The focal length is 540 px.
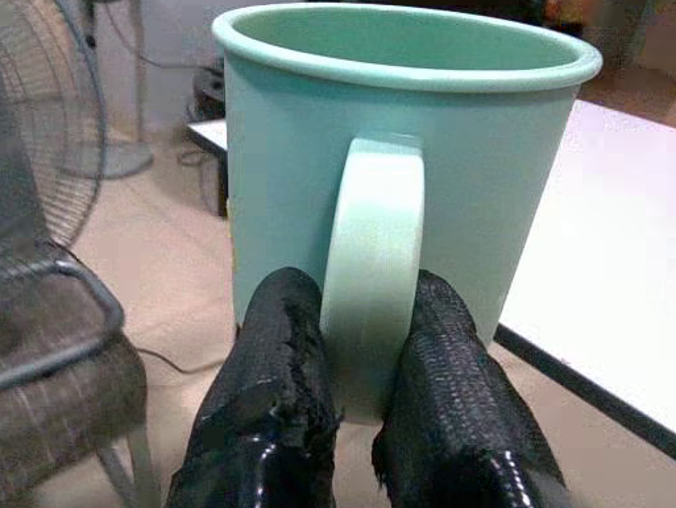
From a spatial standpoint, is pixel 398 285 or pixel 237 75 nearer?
pixel 398 285

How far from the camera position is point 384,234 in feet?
0.236

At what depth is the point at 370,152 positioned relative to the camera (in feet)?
0.274

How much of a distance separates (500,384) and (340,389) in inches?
0.92

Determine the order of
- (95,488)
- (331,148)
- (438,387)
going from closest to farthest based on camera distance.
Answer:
1. (438,387)
2. (331,148)
3. (95,488)

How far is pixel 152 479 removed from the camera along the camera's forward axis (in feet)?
2.674

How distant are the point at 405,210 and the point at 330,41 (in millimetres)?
92

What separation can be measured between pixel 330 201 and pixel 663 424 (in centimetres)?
33.8

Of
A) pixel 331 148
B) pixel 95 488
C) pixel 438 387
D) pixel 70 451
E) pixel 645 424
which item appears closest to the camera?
pixel 438 387

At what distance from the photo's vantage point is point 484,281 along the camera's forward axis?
120 mm

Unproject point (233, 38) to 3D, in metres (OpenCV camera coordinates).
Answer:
(-0.019, -0.040, 0.098)

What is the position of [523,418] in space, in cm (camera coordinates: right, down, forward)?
(2.1, 1.8, 6.1)

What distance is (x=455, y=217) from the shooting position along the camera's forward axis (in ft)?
0.337

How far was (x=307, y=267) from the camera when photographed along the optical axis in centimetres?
11.0

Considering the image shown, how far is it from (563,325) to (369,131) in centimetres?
37.6

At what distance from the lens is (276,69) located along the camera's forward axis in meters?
0.091

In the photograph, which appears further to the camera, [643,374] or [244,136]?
[643,374]

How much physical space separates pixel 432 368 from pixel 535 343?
0.357 meters

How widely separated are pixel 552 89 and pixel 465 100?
0.020 meters

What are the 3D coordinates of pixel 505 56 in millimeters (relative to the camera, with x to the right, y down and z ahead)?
(42, -50, 136)

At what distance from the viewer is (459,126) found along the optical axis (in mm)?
89

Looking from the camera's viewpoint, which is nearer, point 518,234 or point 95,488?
point 518,234

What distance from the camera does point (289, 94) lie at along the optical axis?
0.091m
